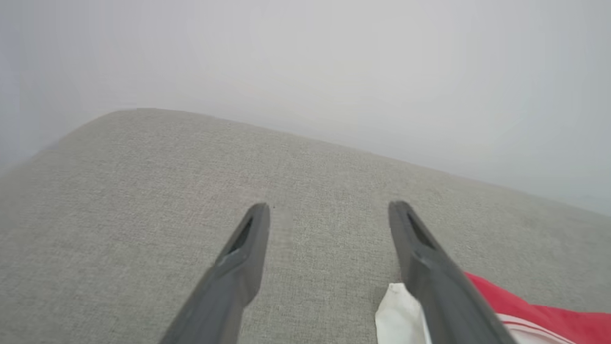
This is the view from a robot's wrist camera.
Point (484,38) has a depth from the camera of 18 inches.
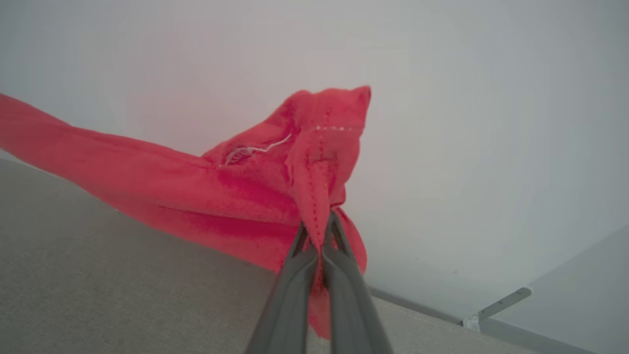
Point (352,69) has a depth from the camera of 10 inches.
